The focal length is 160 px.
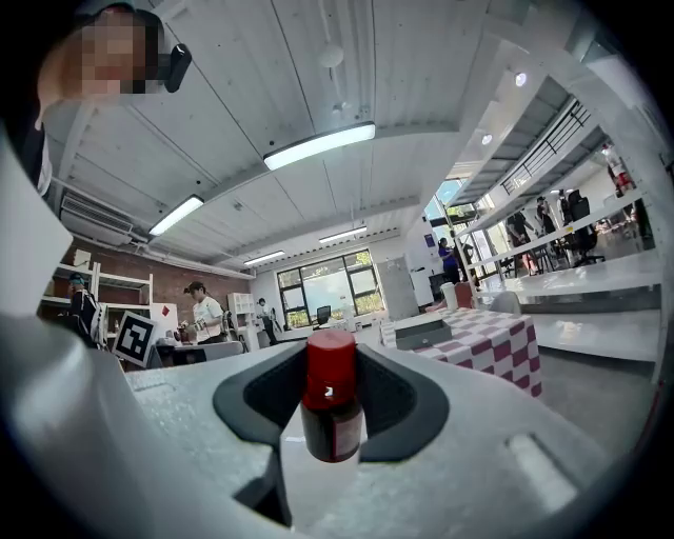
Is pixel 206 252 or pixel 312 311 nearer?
pixel 206 252

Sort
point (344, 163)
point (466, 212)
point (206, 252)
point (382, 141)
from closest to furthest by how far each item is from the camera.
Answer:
point (382, 141) < point (344, 163) < point (206, 252) < point (466, 212)

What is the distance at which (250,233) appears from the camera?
3.324m

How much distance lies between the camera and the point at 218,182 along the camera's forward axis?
1797mm

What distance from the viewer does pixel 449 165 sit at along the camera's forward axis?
204.4 cm

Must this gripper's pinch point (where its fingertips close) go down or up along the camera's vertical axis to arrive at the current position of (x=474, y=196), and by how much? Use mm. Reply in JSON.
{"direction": "up", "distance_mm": 1010}

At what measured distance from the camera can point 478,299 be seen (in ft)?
5.335

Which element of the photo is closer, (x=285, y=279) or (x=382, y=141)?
(x=382, y=141)

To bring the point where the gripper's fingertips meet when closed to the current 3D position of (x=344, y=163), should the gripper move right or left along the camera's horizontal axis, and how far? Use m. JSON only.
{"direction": "right", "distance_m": 0.169}

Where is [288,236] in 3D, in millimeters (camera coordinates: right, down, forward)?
(-1090, -716, 3662)

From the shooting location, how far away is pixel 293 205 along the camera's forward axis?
9.332ft

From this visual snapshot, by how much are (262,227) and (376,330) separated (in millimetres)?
3911

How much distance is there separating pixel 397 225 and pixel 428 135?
3405 millimetres

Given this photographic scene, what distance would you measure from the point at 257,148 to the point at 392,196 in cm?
277.5

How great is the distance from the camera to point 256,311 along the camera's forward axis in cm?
471.2

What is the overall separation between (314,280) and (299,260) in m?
0.785

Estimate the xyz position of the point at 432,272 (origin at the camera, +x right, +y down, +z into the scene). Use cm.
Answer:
(317.2, 18.4, 466.1)

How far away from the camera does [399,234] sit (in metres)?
4.889

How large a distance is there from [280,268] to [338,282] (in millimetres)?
1893

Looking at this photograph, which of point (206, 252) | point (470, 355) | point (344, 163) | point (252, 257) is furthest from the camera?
point (252, 257)

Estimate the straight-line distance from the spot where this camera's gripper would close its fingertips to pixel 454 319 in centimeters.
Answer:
98.9

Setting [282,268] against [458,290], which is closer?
[458,290]

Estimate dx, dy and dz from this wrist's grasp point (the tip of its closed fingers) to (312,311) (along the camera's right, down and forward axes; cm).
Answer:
(-64.3, 128.3, 452.5)

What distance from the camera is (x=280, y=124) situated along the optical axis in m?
1.339

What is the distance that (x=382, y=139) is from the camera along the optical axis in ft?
5.174

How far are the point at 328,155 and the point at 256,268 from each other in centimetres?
422.8

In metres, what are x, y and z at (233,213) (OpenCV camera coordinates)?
(-1.826, -0.968, 2.533)
